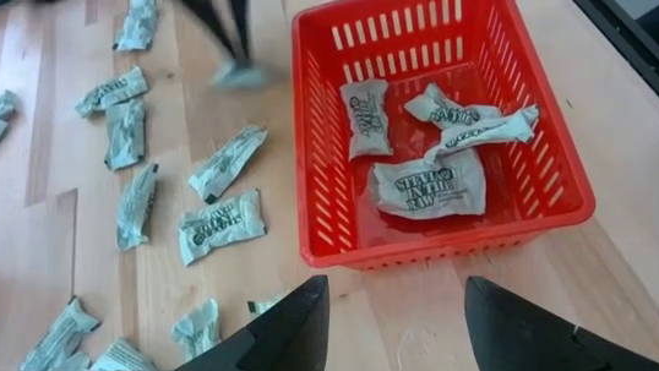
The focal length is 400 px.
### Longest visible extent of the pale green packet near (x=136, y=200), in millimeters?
approximately 50 mm

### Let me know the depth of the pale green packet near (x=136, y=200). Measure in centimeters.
approximately 24.7 cm

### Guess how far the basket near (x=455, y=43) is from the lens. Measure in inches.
approximately 9.3 in

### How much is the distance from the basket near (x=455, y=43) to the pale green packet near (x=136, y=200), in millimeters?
approximately 218 mm

